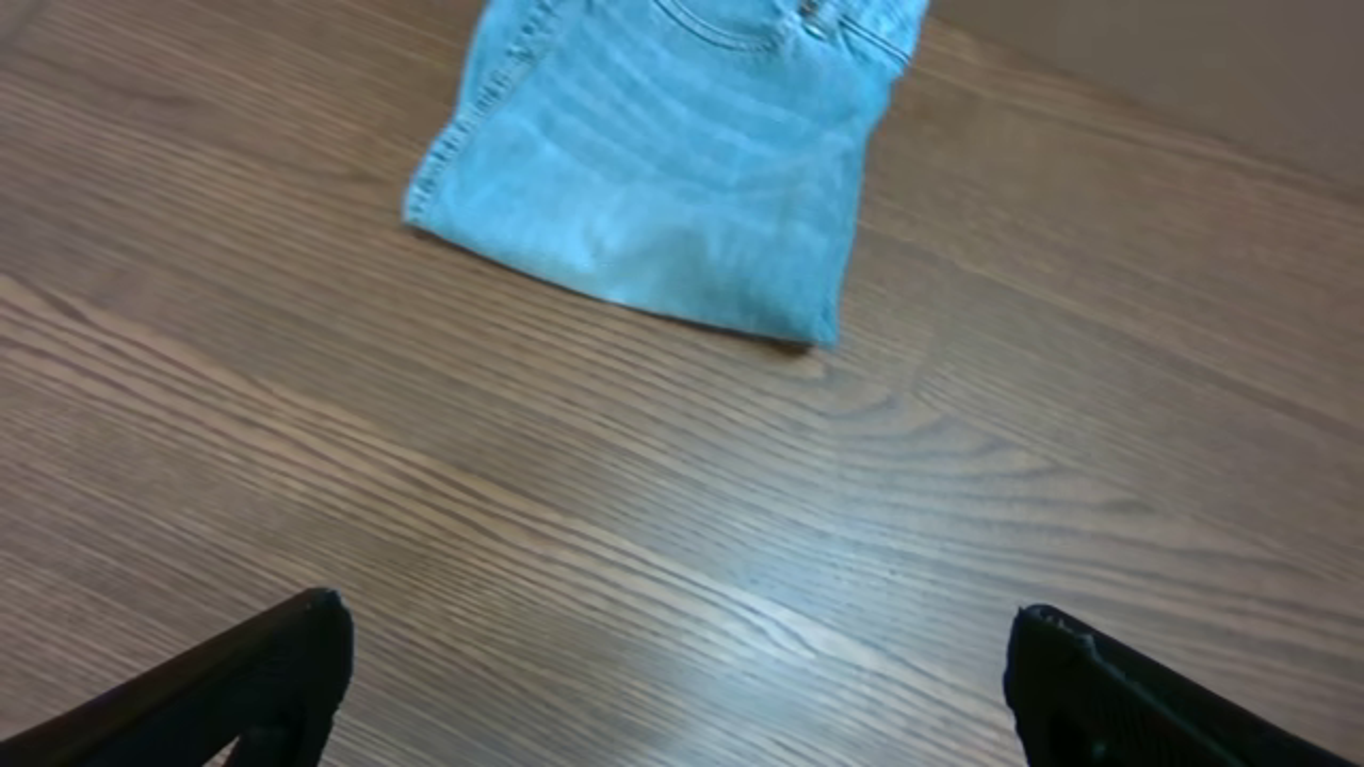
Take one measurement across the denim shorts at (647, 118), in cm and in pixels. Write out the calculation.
Physical size ≈ 21.5 cm
Edges: (465, 70), (860, 175)
Size in pixels = √((860 − 465)² + (175 − 70)²) = 409 px
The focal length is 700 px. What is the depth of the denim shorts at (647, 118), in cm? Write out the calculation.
Distance from the camera = focal length × physical size ÷ size in pixels = 700 × 21.5 ÷ 409 = 36.8 cm
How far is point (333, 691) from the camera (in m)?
0.092
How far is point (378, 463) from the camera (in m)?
0.323
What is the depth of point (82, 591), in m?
0.295
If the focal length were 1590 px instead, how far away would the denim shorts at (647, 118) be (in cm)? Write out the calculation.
Distance from the camera = focal length × physical size ÷ size in pixels = 1590 × 21.5 ÷ 409 = 83.6 cm
